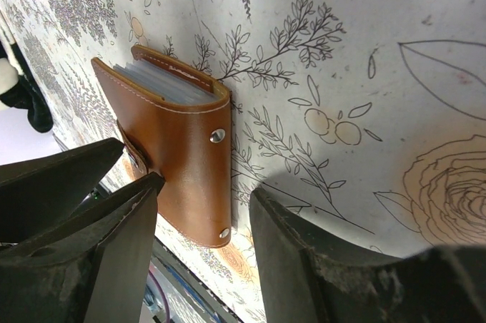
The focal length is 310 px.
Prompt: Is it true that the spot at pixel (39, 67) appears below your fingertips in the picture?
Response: no

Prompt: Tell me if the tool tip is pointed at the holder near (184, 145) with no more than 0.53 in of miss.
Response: no

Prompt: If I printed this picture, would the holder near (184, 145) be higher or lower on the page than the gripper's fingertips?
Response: higher

